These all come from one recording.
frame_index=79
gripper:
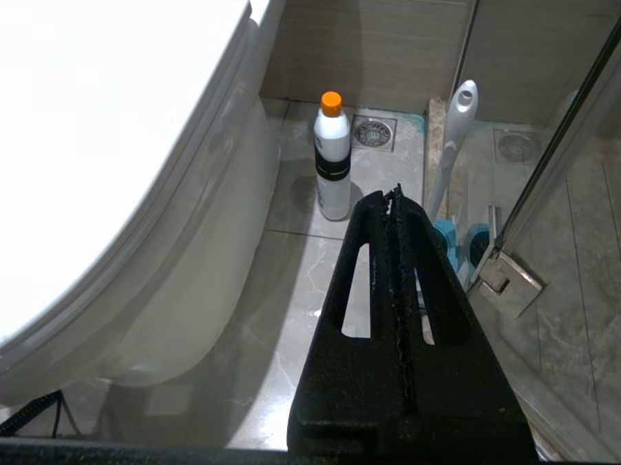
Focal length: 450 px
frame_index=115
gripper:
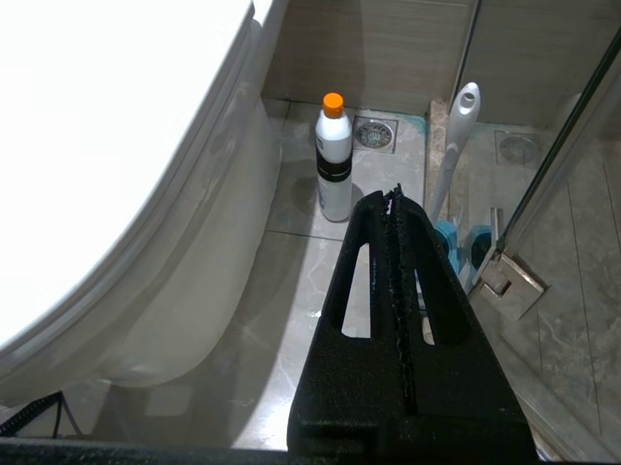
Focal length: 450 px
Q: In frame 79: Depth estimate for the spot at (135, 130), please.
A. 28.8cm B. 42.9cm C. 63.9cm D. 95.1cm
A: B. 42.9cm
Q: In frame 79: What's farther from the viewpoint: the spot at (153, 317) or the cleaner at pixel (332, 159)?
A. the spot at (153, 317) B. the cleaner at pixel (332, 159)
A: B. the cleaner at pixel (332, 159)
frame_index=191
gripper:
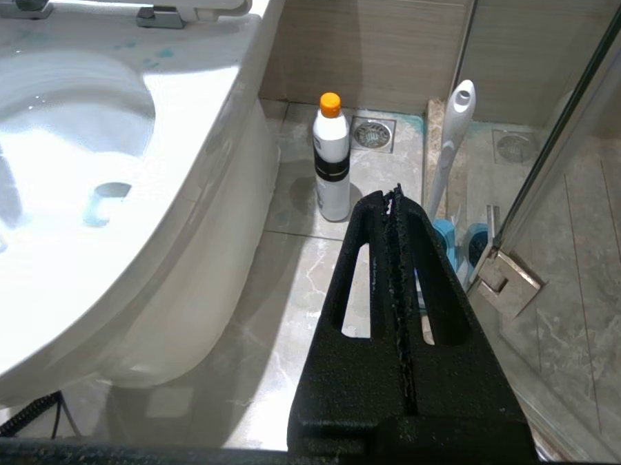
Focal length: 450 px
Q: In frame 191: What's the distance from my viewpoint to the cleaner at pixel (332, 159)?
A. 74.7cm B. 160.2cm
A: A. 74.7cm
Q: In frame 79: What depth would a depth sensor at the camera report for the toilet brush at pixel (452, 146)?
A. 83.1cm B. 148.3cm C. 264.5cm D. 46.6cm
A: D. 46.6cm
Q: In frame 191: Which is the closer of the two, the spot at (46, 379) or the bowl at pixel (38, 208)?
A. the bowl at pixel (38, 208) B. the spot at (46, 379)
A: B. the spot at (46, 379)
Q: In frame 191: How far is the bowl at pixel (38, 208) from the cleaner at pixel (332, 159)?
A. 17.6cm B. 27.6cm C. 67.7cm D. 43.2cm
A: D. 43.2cm
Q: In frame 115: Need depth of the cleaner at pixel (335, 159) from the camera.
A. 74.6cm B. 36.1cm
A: A. 74.6cm
